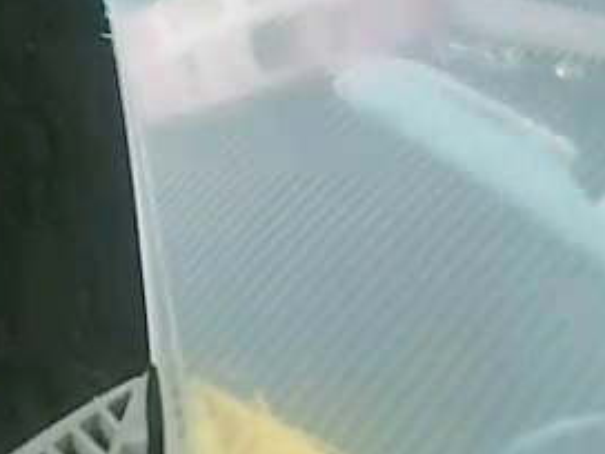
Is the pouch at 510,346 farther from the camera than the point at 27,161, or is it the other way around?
point at 27,161
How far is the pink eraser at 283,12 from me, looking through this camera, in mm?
213
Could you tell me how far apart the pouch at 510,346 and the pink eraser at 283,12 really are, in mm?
83
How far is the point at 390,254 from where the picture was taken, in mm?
199
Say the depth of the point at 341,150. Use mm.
213
